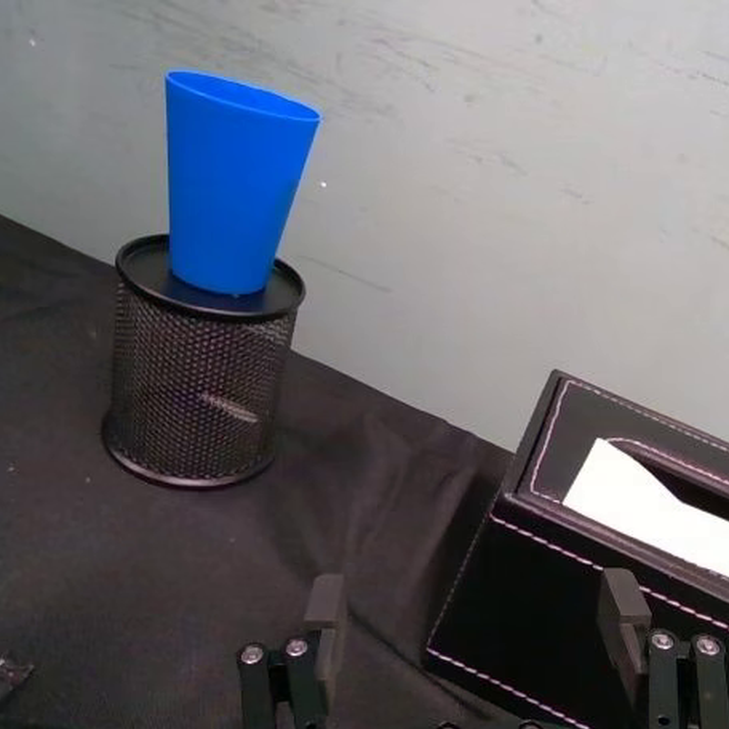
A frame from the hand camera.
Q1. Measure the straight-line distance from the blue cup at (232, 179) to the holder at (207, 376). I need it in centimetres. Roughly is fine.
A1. around 8 cm

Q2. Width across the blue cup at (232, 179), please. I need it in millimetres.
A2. around 50 mm

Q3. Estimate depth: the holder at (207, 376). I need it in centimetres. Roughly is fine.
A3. around 27 cm

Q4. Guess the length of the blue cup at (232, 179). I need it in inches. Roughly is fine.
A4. around 4 in

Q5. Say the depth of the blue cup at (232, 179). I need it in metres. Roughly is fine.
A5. around 0.25 m

